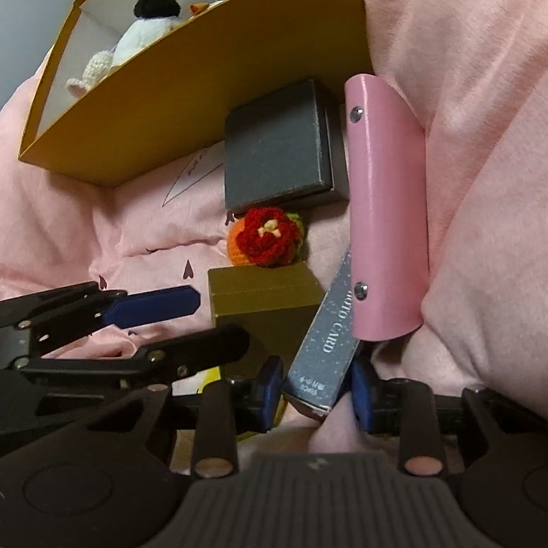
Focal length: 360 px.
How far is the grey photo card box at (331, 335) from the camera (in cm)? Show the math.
True span ≈ 2.0 cm
Edges: (310, 325), (358, 348)
Span in pixels = √((358 − 310)² + (348 − 325)²) = 53 px
Depth = focal length × true span / span in pixels = 360 × 2.0 / 53 = 13.6 cm
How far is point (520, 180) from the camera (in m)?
0.087
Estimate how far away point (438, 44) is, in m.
0.117
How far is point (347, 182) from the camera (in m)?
0.217
